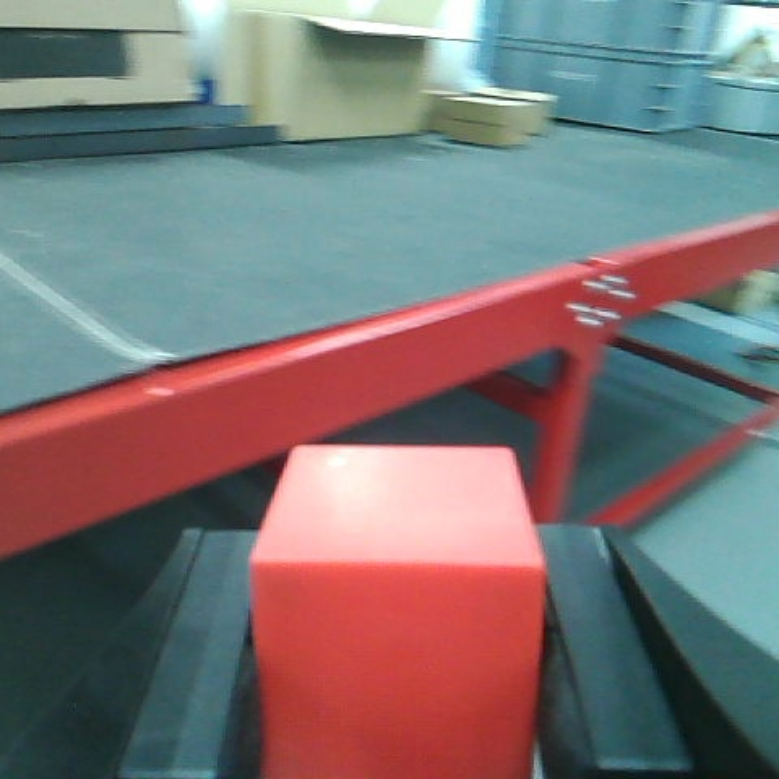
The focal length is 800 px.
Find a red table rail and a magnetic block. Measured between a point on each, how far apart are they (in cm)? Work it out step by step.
Red table rail: at (276, 391), depth ~ 74.0 cm
Magnetic block: at (398, 611), depth ~ 9.2 cm
Gap in the image plane ~ 10.5 cm
Depth gap = 74.0 - 9.2 = 64.8 cm
Distance = sqrt(gap in the image plane**2 + depth gap**2) = sqrt(10.5**2 + 64.8**2) = 65.6 cm
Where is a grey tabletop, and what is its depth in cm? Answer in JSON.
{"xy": [276, 228], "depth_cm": 112.4}
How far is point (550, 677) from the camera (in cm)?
9.0
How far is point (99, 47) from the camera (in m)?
1.38
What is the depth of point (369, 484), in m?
0.11
